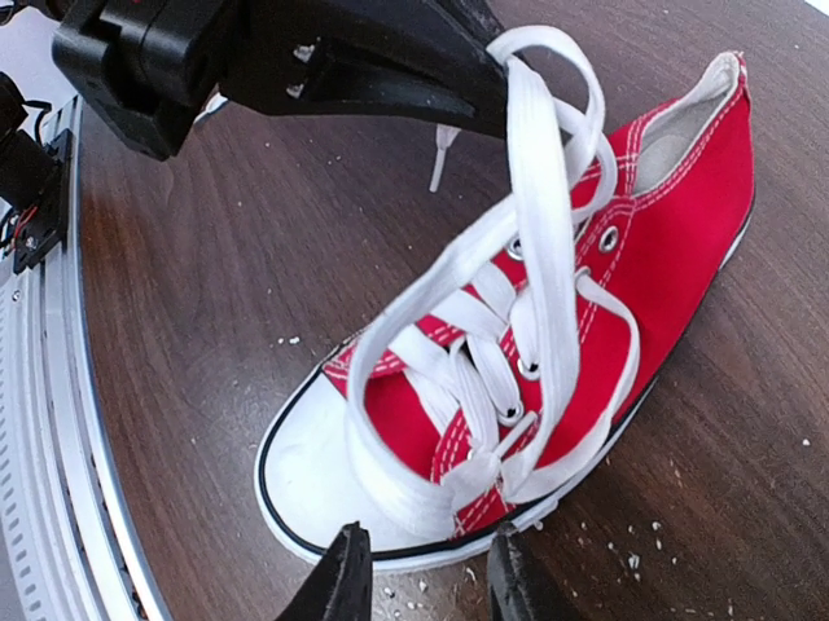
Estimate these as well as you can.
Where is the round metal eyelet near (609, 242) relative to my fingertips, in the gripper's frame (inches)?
Move 2.3in to the right, 2.1in up and 2.7in forward.
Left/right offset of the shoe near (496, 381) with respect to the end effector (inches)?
Approximately 0.8in to the right.
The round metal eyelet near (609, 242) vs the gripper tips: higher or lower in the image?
The round metal eyelet near (609, 242) is higher in the image.
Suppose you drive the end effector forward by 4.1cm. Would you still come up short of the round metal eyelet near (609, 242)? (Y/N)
Y.
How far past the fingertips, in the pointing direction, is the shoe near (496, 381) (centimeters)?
4.3cm or so.
